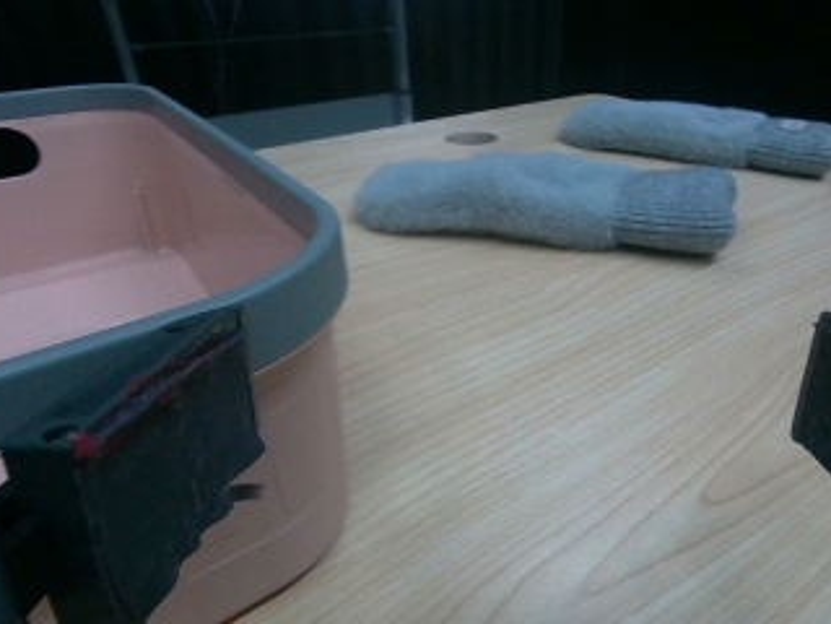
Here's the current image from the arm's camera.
### Before I go further, how long is the grey fluffy mitten @ <559, 201>?
A) 627 mm
B) 368 mm
C) 216 mm
C

### I want to know how far the grey fluffy mitten @ <559, 201> is from the camera.
A) 537 mm
B) 312 mm
B

